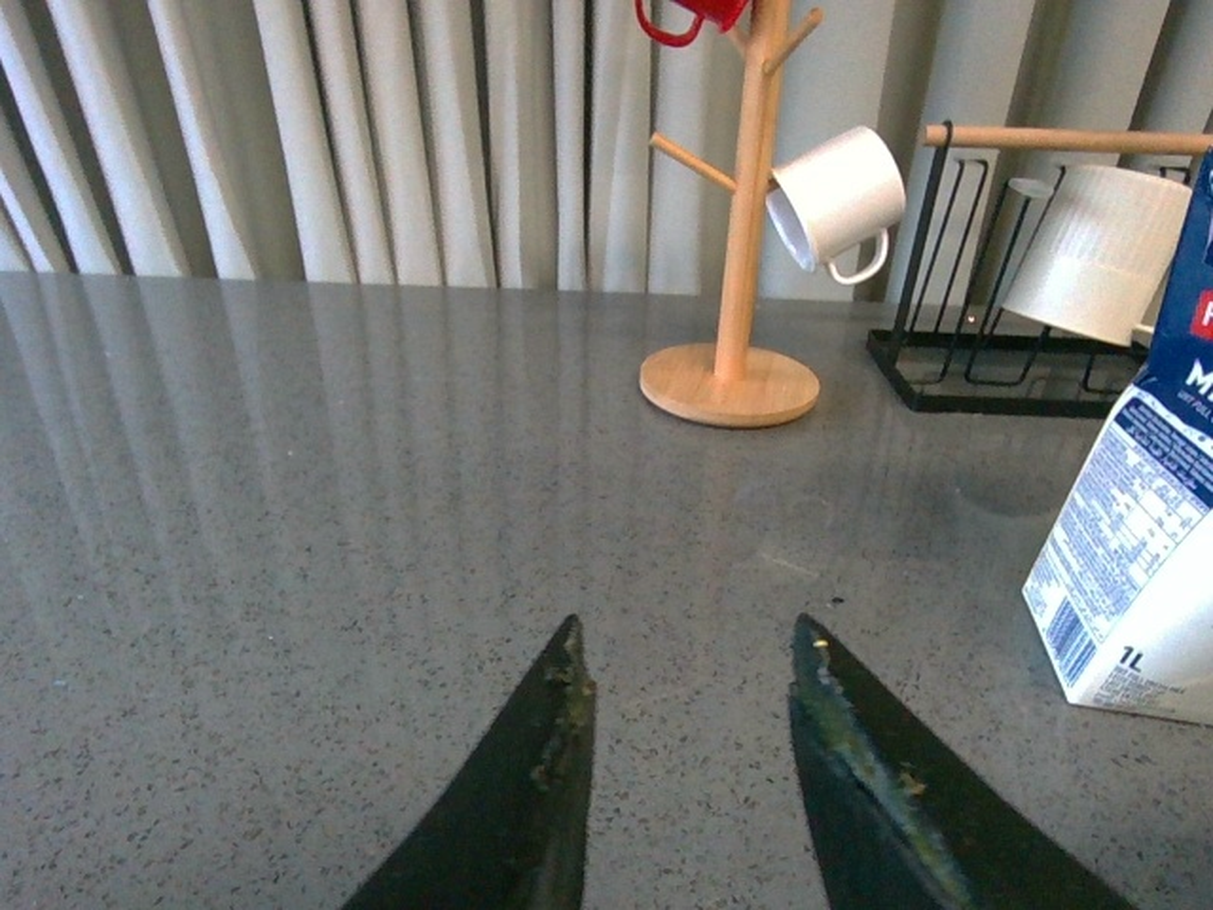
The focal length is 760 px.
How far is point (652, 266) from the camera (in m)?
0.735
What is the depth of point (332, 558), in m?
0.359
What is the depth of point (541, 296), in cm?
72.7
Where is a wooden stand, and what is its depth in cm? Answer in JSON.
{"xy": [734, 287], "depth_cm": 49.5}
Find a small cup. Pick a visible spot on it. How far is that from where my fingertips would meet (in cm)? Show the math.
Where the fingertips would meet: pixel (672, 626), depth ≈ 10.2 cm
Small cup: pixel (838, 200), depth ≈ 45.1 cm
Forward = object depth − fingertip depth = 45.1 − 10.2 = 34.9 cm
Right of the fingertips ≈ 13.0 cm
Down from the fingertips ≈ -18.1 cm
Straight-line distance = √(forward² + right² + down²) = √(34.9² + 13.0² + (-18.1)²) = 41.4 cm
